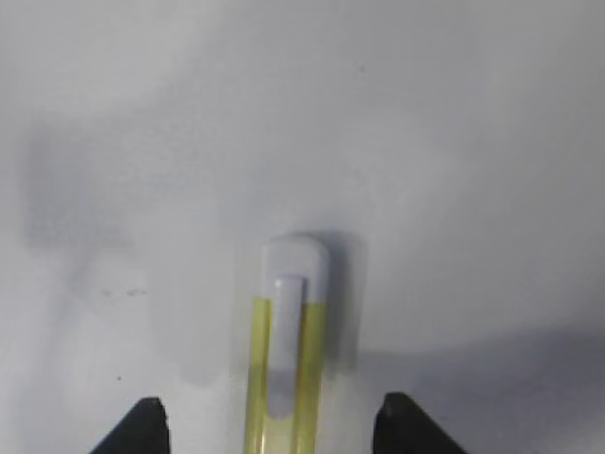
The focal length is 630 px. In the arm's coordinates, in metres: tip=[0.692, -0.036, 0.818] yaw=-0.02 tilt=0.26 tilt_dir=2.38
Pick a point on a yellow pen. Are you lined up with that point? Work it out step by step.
Yellow pen: at (290, 301)
Where the gripper would land: (275, 387)
Offset right in the picture: about 0.003 m
Offset up in the picture: about 0.018 m
Picture right, in the arm's axes = (cos(yaw), sin(yaw)) = (cos(-0.02), sin(-0.02)) = (1.000, -0.020)
Picture up, in the arm's axes = (-sin(yaw), cos(yaw)) = (0.020, 1.000)
Move = offset right * picture right + offset up * picture up = 0.003 * (1.000, -0.020) + 0.018 * (0.020, 1.000) = (0.003, 0.018) m
Goal = tip + move = (0.692, -0.036) + (0.003, 0.018) = (0.695, -0.018) m
Length of the move = sqrt(0.003^2 + 0.018^2) = 0.018 m
Lined up (within 0.02 m)? 0.018 < 0.02, so yes
